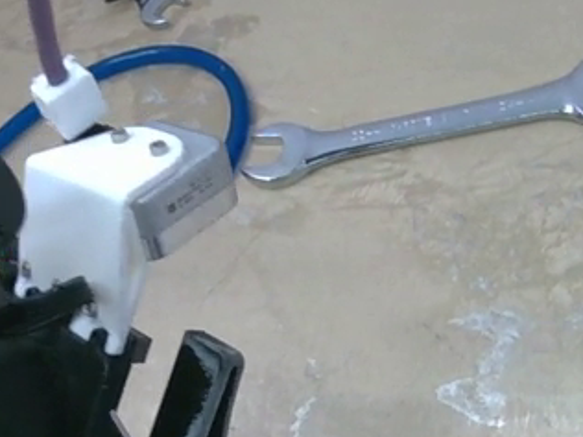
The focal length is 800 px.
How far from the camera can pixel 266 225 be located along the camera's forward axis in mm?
467

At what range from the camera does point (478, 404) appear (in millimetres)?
374

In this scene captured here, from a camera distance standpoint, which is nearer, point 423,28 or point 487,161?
point 487,161

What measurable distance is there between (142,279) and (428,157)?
250 millimetres

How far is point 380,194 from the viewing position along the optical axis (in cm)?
45.7

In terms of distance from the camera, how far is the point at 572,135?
0.444m

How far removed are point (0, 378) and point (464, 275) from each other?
0.255 m

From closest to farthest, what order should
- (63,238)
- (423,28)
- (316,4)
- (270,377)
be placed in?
(63,238) < (270,377) < (423,28) < (316,4)

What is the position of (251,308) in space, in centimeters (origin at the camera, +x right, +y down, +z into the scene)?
(-2.2, 4.9, 43.7)

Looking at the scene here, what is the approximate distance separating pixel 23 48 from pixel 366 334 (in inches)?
15.51

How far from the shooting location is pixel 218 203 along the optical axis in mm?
263

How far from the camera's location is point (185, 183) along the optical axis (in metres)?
0.248

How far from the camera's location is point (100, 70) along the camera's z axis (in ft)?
1.906

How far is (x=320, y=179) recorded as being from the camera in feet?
1.556

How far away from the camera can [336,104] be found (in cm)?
50.5

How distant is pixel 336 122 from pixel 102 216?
27.7 centimetres

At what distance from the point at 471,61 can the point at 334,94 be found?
7.9 centimetres

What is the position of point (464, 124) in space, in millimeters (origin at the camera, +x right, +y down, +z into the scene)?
(92, -50, 463)

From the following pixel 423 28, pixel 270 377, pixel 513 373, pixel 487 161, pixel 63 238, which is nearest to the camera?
pixel 63 238

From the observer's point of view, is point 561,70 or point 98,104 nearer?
point 98,104

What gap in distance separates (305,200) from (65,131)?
8.71 inches

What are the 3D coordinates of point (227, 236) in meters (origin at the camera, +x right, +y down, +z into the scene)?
(-0.038, 0.011, 0.469)

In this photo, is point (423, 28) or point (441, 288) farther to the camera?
point (423, 28)
